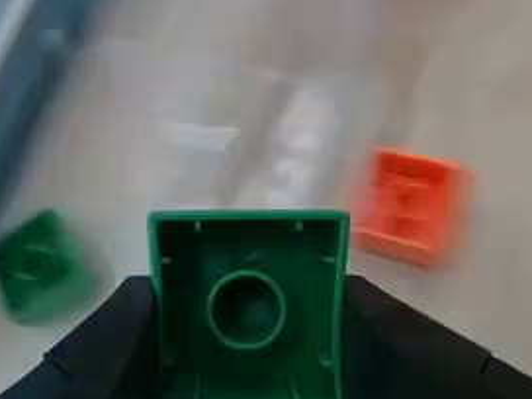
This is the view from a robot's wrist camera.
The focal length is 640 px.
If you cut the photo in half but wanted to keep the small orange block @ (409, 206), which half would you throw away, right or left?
Left
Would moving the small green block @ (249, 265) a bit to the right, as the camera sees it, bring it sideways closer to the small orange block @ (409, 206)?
Yes
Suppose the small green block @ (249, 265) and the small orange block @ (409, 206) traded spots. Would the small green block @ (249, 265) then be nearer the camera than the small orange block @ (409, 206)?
No
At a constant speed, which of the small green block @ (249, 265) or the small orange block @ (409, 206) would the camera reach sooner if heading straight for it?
The small green block
